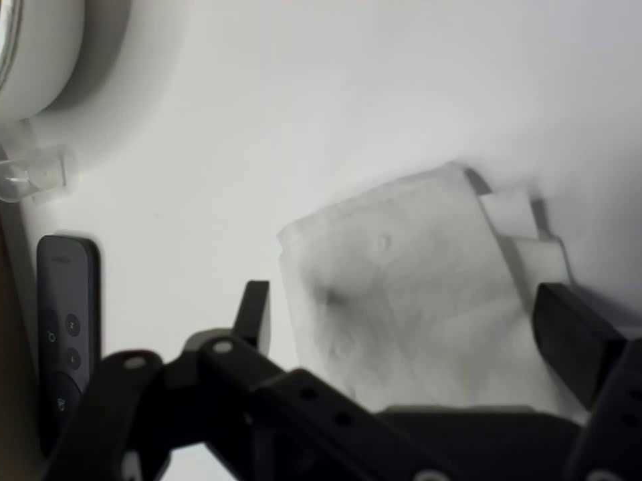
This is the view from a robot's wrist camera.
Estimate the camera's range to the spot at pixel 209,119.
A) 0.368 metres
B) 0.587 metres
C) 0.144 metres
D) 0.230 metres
D
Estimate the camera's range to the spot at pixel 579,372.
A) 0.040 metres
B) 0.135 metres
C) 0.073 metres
B
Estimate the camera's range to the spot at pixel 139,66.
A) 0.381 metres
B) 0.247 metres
B
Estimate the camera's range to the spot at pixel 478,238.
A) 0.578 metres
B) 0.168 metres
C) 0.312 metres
B
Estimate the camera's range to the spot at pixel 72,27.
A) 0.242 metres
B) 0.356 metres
A
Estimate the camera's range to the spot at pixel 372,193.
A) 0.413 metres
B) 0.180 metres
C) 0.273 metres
B
